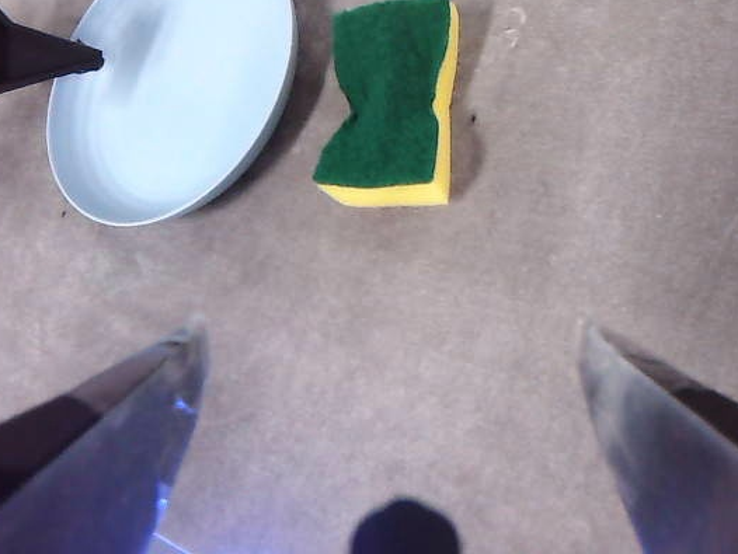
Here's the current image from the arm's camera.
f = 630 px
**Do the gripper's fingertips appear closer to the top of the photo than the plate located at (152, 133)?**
no

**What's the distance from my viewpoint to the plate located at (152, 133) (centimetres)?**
42.2 cm

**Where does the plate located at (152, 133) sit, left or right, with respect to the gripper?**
left

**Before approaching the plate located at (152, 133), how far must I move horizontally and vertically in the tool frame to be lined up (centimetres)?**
left 16.1 cm; down 3.0 cm

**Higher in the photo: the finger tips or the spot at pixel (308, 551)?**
the finger tips

